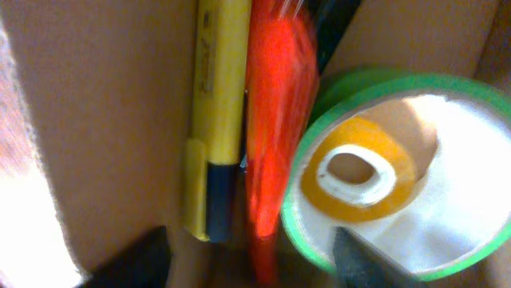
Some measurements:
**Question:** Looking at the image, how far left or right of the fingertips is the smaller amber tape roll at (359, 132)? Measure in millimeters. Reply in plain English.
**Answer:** I'd say 52 mm right.

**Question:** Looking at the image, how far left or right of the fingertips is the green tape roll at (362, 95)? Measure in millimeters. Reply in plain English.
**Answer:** I'd say 38 mm right.

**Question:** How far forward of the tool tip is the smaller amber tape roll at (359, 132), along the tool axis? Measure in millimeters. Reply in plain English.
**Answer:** Around 45 mm forward.

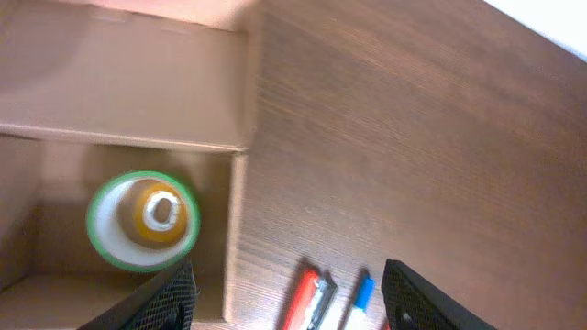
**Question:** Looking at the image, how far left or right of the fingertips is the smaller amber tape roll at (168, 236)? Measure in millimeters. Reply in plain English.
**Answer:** I'd say 127 mm left.

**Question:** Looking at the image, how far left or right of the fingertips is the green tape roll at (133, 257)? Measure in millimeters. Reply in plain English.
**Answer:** I'd say 145 mm left.

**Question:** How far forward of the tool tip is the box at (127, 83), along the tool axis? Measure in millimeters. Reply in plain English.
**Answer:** Around 162 mm forward.

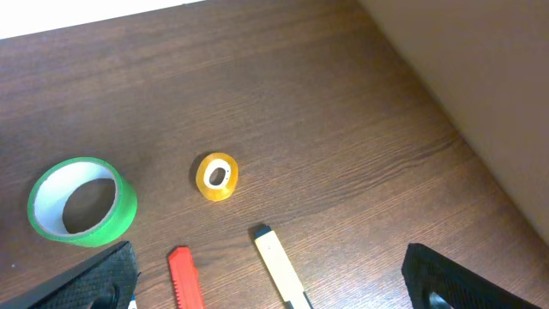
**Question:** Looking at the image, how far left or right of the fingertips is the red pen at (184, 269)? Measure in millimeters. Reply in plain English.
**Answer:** I'd say 98 mm left.

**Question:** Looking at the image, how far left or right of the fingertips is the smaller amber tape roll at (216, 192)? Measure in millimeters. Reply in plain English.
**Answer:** I'd say 69 mm left.

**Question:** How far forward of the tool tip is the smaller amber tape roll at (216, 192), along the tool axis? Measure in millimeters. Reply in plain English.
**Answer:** Around 217 mm forward.

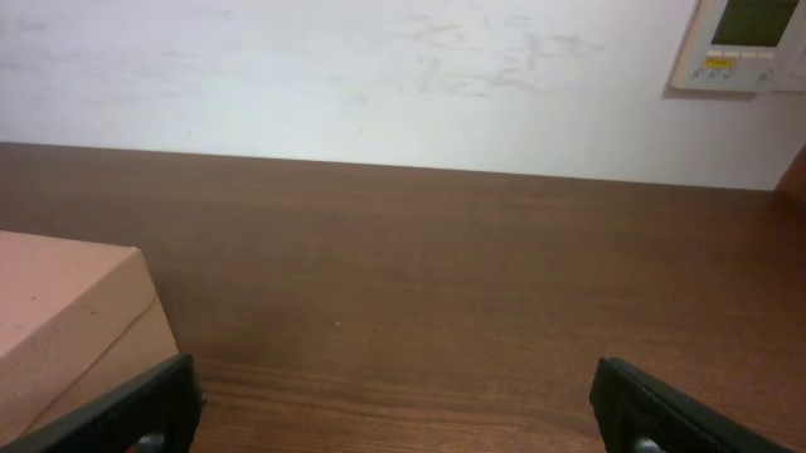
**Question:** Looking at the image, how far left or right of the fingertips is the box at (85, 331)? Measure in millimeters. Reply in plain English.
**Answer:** I'd say 165 mm left.

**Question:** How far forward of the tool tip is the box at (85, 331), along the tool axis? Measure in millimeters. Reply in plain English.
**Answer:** Around 97 mm forward.

